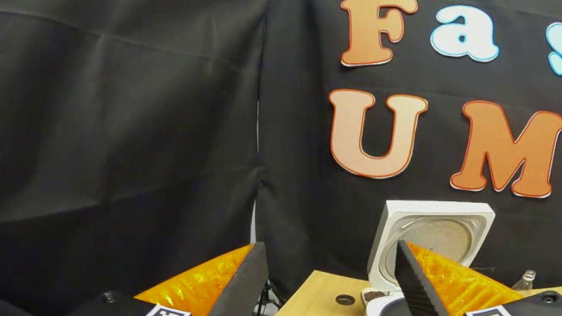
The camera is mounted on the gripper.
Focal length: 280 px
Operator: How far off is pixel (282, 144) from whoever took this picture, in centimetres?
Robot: About 95.9 cm.
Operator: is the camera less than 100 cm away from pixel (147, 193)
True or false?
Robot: True.
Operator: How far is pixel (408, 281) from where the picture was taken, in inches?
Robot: Looks like 4.1 in.
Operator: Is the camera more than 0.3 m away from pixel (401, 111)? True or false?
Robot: True.
